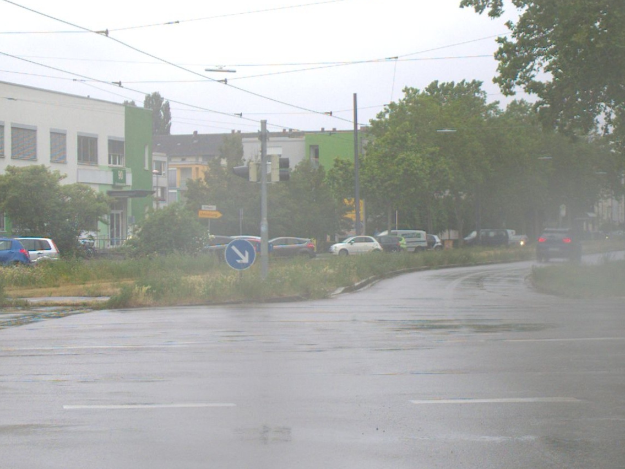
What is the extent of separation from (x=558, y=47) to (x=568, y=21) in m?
5.19

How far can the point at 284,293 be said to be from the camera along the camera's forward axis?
118ft

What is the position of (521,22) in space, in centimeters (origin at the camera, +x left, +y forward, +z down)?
(-633, 5773, -638)

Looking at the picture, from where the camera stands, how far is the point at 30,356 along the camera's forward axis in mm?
20754

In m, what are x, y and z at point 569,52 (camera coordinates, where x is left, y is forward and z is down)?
(-7.94, 58.84, -5.59)

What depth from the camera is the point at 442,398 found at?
641 inches

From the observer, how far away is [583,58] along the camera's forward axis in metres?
57.9

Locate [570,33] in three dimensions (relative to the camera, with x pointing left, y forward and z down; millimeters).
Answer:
(-7086, 52350, -5486)

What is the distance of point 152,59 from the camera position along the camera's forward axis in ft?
118

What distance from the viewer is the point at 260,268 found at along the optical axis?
36.1m

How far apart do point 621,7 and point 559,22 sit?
721cm

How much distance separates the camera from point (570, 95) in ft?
194

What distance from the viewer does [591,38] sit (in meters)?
49.2

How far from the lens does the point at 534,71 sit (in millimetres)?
55772

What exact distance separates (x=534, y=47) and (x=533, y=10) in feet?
19.3
